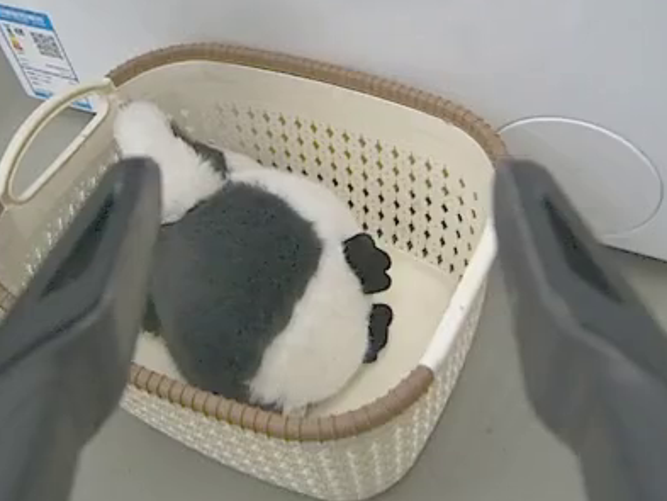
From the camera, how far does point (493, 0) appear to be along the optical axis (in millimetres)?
456

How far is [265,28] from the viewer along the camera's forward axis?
21.71 inches

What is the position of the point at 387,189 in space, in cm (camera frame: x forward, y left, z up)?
(58.6, -3.7, 4.4)

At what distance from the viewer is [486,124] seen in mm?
499

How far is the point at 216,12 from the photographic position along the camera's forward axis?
561mm

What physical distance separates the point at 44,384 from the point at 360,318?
442 mm

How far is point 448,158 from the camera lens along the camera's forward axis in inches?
21.03

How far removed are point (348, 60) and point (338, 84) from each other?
0.017 meters

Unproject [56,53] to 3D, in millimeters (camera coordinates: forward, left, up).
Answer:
(682, 233, 166)

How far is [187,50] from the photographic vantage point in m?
0.574

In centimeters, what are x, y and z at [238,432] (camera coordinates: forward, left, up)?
(44.6, 4.9, -9.2)

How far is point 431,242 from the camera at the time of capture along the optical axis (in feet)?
1.952

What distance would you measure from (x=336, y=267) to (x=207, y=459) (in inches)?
6.52

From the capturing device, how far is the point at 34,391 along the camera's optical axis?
0.080 metres

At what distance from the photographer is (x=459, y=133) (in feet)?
1.690
